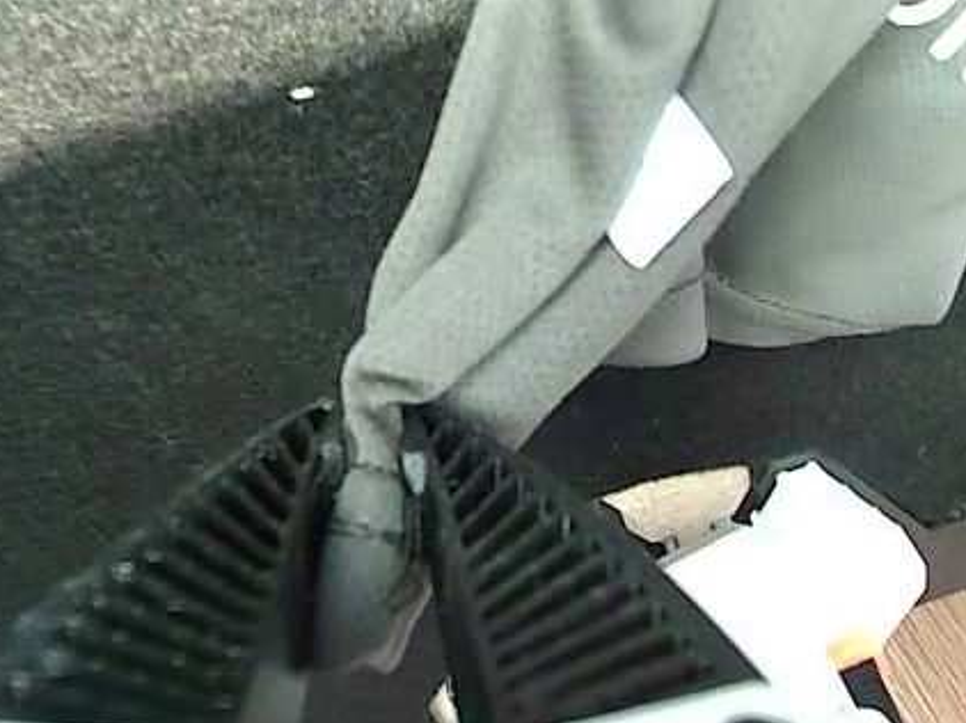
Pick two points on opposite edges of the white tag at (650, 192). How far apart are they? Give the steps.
Physical size ≈ 1.8 cm
Opposite edges: (610, 236), (705, 134)
Apparent size = √((705 − 610)² + (236 − 134)²) = 139 px
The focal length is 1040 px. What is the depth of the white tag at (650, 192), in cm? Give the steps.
Distance from the camera = focal length × physical size ÷ apparent size = 1040 × 1.8 ÷ 139 = 13.5 cm
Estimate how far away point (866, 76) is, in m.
0.155
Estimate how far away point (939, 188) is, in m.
0.164
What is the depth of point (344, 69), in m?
0.172
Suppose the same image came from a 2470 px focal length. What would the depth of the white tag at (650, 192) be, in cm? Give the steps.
Distance from the camera = focal length × physical size ÷ apparent size = 2470 × 1.8 ÷ 139 = 32.0 cm
